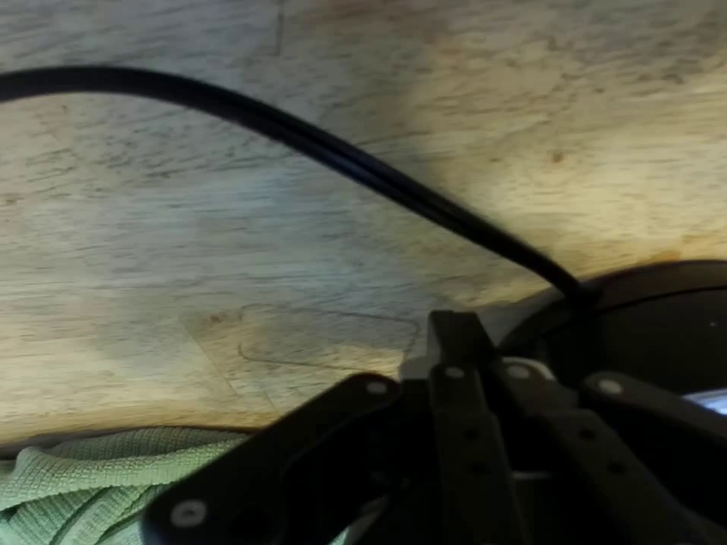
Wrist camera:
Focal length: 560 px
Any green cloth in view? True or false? true
